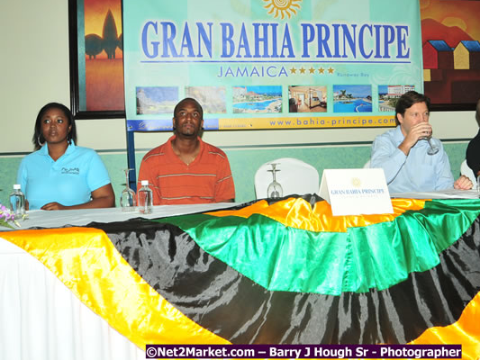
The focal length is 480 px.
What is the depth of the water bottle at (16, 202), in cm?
215.4
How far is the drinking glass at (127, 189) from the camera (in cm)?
234.6
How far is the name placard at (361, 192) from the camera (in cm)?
194.7
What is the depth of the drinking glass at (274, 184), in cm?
236.7
